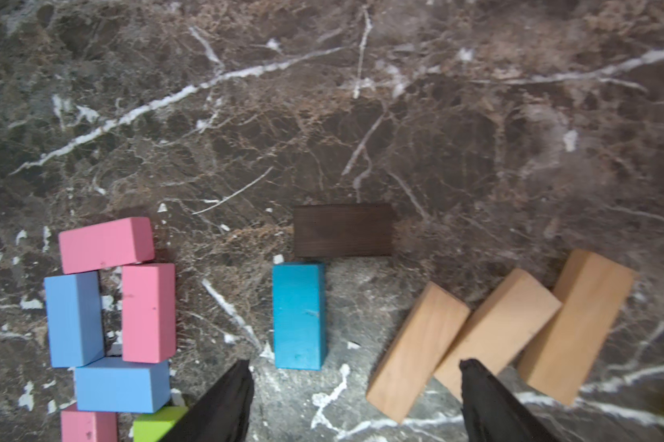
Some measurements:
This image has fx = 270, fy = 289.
1. If pixels are streamed from the bottom row upward, does the light blue block at pixel x=115, y=385 arrive before the light-blue block at pixel x=72, y=296?
yes
2. If the arm picks up the light-blue block at pixel x=72, y=296 and sets it down on the dark brown block at pixel x=335, y=230, is its sideways motion in the image leftward?
no
3. If a cover slid in from the right edge of the image, would the light blue block at pixel x=115, y=385 be hidden after or before the dark brown block at pixel x=335, y=230?
after
